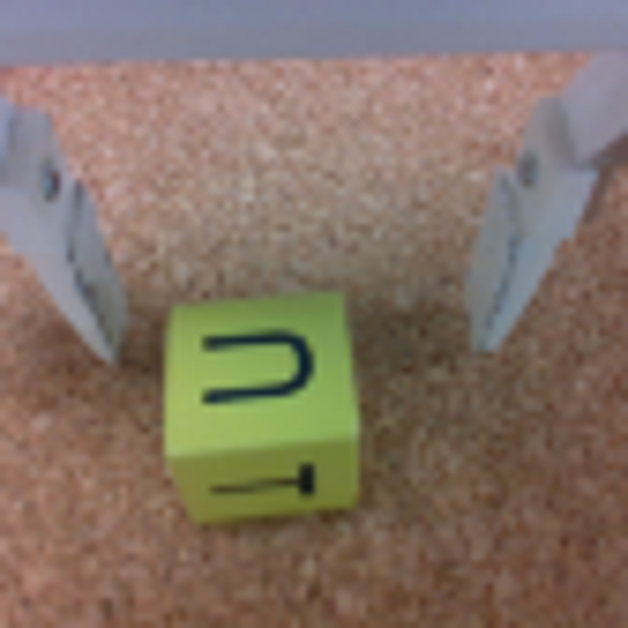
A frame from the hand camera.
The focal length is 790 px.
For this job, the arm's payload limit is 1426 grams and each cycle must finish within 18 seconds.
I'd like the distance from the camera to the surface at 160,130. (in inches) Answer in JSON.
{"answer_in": 9.3}

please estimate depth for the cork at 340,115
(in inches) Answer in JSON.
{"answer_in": 9.5}

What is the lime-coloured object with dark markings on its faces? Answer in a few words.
A lettered cube block

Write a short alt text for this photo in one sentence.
A yellow-green lettered block sits on a speckled brown surface between two grey gripper fingers.

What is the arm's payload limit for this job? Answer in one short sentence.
The arm's payload limit is 1426 grams.

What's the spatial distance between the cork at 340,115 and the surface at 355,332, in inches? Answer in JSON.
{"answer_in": 3.1}

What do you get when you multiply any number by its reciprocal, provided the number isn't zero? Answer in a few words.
Always one

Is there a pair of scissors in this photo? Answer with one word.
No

